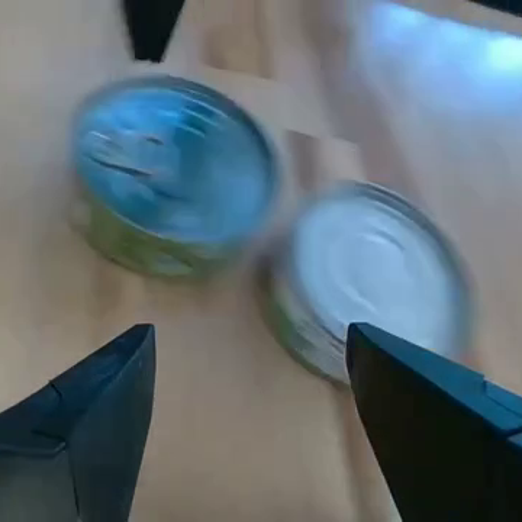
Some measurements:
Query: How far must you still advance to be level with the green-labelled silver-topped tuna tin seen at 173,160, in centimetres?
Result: 10.2 cm
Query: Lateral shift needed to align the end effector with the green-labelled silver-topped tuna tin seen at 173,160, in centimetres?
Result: 2.8 cm left
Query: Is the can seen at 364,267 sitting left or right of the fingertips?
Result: right
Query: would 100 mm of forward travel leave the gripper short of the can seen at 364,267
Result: no
